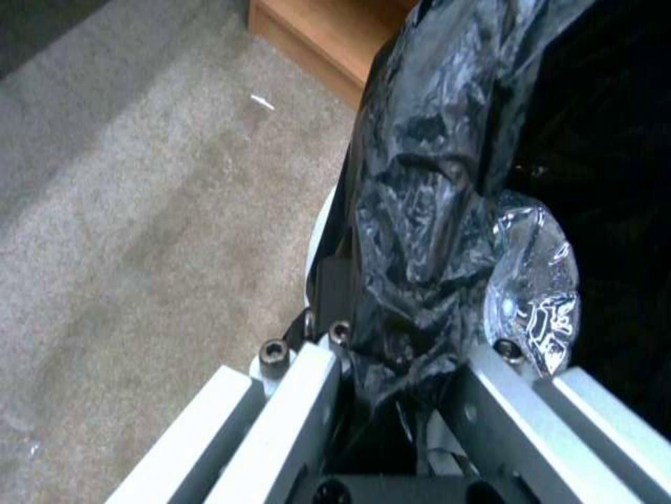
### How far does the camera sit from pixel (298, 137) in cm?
~69 cm.

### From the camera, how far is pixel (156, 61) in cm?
~64 cm.

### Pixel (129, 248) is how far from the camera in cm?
~50 cm.

